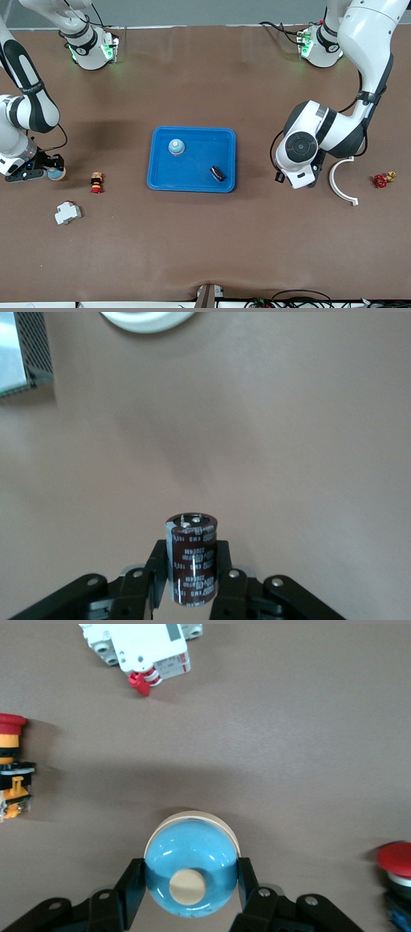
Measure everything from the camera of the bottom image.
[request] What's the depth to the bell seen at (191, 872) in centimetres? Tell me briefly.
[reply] The distance between the lens and the bell seen at (191, 872) is 13.0 cm.
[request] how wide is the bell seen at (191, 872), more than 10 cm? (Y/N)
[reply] N
